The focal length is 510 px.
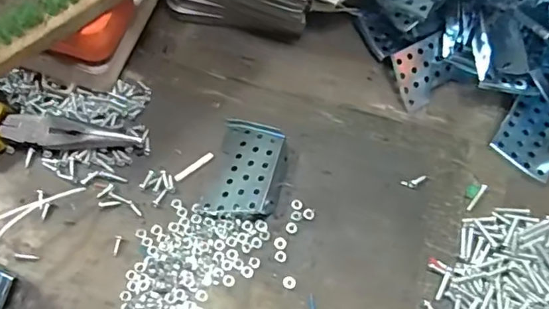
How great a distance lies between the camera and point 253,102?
376 millimetres

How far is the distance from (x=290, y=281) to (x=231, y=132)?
0.112m

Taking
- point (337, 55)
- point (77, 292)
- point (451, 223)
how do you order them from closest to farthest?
point (77, 292), point (451, 223), point (337, 55)

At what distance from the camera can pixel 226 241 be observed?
0.326 m

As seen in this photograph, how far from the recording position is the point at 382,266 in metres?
0.333

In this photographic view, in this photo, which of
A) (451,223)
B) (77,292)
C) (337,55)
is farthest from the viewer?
(337,55)

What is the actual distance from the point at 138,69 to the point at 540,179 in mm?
297

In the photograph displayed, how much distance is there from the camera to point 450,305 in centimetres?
32.0

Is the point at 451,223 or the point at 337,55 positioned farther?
the point at 337,55

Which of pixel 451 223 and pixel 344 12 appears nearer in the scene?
pixel 451 223

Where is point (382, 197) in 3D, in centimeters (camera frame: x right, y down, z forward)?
(7.2, 3.0, 35.0)

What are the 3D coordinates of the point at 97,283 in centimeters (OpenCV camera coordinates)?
(-11.2, 8.1, 31.3)

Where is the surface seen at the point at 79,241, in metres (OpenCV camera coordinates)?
(-0.128, 0.056, 0.324)

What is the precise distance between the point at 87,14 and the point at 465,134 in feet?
0.885

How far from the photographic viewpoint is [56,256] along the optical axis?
0.318 m

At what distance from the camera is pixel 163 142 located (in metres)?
0.356

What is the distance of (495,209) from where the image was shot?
353 mm

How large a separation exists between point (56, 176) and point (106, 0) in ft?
0.397

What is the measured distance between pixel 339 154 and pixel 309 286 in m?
0.094

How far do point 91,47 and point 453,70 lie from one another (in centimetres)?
26.4

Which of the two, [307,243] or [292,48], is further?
[292,48]

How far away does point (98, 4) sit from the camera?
30.6cm

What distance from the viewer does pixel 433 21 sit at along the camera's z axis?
15.61 inches
